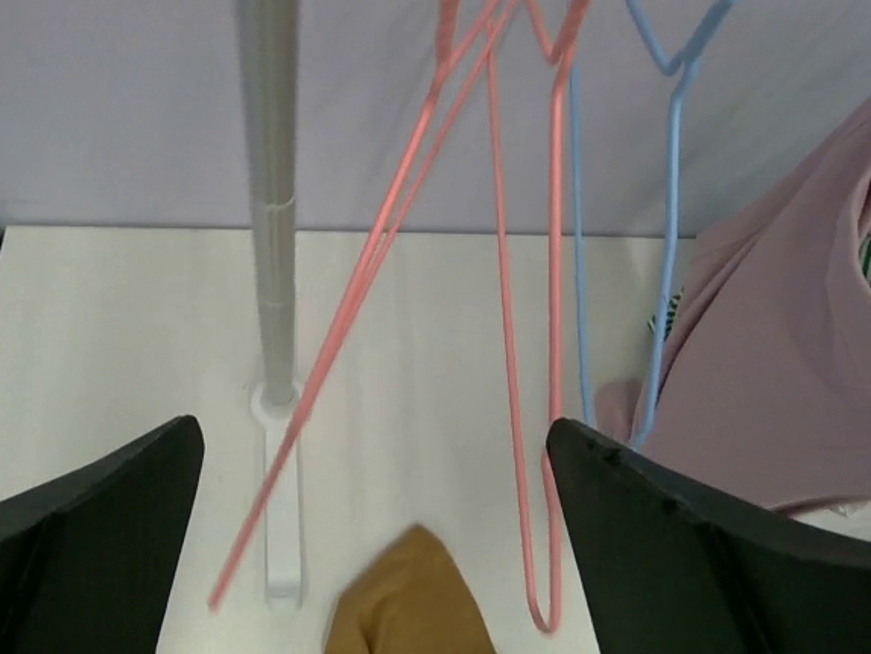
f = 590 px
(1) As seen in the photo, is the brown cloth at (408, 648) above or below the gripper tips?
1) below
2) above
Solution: 1
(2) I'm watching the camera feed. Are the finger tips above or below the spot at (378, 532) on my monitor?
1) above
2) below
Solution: 1
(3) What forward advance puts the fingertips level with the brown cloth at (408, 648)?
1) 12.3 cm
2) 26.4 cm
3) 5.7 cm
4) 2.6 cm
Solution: 3
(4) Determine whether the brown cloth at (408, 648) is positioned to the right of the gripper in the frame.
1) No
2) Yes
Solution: 2
